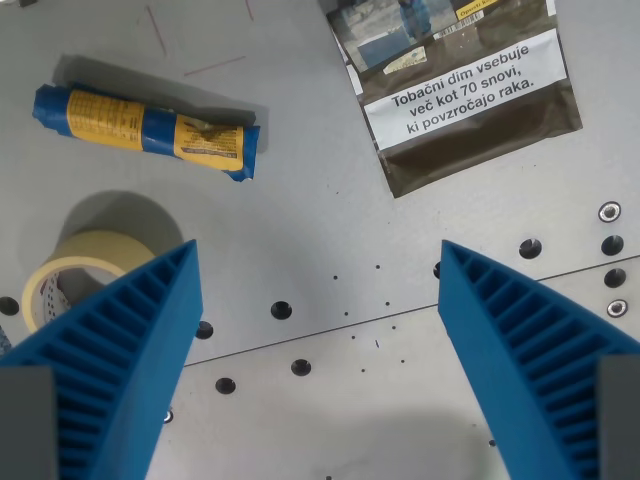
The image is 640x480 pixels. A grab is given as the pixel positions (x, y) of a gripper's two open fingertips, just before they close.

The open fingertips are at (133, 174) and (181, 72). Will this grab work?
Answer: Yes

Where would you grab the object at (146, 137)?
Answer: [[151, 159], [158, 88]]

